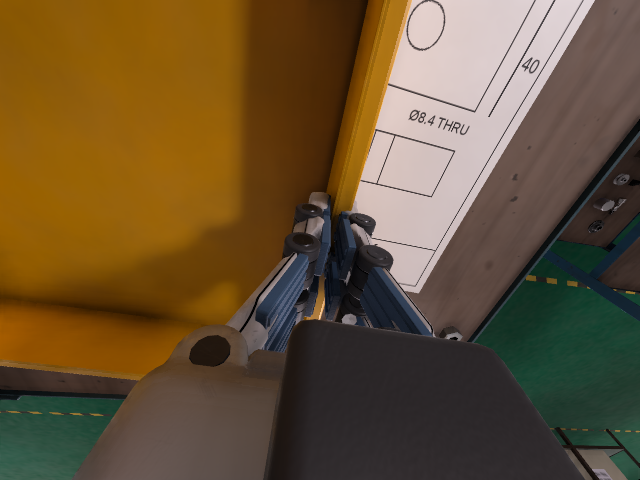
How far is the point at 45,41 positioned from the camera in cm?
14.4

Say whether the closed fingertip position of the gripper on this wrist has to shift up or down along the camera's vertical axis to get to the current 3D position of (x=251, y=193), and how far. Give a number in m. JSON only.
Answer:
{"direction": "up", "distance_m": 0.038}

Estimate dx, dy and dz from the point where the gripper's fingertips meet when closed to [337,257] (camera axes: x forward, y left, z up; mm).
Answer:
(-32, -4, -9)

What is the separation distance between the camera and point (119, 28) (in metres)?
0.140

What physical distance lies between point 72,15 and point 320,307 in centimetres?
23.3

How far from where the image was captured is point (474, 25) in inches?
6.06

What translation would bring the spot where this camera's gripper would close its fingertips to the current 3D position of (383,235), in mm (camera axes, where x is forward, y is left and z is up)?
(88, -60, 4)

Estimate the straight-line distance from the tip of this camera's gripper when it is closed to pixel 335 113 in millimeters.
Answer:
88

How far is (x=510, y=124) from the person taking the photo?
19.0 centimetres

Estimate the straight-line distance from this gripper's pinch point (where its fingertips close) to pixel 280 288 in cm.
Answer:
8.2

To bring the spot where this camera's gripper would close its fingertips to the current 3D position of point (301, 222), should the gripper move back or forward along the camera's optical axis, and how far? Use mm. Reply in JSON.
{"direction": "back", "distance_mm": 30}

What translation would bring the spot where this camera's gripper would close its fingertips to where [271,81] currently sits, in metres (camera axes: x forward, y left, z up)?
(0.004, 0.036, 0.103)

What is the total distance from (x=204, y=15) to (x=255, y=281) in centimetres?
20.0

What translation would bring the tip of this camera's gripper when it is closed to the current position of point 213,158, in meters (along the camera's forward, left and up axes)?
(0.028, 0.085, 0.061)

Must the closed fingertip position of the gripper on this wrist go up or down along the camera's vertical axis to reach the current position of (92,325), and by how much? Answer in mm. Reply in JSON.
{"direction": "down", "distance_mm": 88}

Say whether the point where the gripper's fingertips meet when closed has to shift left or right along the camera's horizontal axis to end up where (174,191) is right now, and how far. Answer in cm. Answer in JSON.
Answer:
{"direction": "left", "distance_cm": 12.2}

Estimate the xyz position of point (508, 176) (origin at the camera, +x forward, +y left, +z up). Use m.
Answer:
(0.213, -0.170, 0.057)

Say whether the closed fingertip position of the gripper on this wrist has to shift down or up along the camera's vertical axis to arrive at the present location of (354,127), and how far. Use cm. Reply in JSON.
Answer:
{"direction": "up", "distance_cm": 5.3}

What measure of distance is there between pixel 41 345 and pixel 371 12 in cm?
36.6

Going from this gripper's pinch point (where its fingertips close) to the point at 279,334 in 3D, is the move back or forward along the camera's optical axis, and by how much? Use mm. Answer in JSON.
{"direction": "back", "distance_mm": 60}
